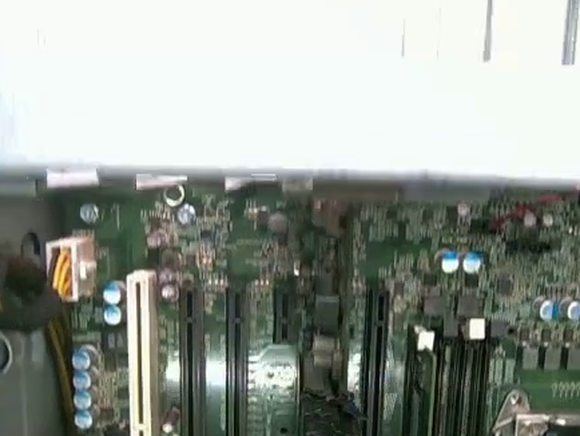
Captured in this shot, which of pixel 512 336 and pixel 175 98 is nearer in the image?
pixel 175 98

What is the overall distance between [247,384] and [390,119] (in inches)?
7.24

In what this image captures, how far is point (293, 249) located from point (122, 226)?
0.07 meters

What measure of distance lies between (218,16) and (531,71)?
0.614 ft

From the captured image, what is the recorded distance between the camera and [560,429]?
0.23m

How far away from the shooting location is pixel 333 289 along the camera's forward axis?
23.0 centimetres

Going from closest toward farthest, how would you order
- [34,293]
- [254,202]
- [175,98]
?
[175,98] → [34,293] → [254,202]

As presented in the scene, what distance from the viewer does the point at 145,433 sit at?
0.22m

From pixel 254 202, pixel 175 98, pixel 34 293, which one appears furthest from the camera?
pixel 254 202

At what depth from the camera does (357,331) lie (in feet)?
0.76

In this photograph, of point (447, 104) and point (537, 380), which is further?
point (537, 380)

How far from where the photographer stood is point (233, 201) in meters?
0.23

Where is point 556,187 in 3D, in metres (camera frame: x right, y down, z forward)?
(0.041, -0.005, 0.080)

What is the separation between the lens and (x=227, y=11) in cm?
23.9

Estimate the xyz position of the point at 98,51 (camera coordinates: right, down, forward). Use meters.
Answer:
(-0.027, -0.024, 0.077)

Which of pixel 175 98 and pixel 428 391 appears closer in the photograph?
pixel 175 98

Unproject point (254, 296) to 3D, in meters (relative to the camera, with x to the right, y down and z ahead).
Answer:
(-0.016, 0.035, 0.232)

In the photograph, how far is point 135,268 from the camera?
0.758ft

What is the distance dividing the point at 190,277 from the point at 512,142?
175 millimetres

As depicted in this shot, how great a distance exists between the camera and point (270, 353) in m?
0.23

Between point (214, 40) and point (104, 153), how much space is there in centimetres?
17.5

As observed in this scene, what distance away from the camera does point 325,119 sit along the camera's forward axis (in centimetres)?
7.8

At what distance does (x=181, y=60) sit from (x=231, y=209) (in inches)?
6.04
